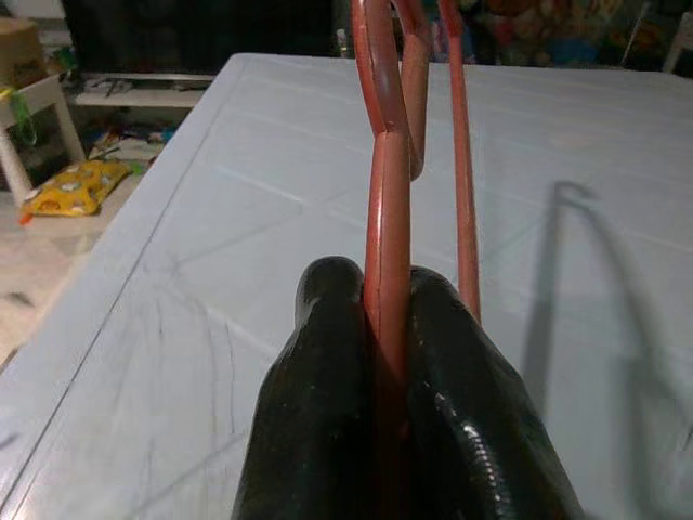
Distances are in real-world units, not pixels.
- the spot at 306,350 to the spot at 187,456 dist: 12.3 centimeters
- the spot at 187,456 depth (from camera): 16.0 centimeters
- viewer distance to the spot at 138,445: 16.3 centimeters
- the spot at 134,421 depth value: 17.1 centimeters
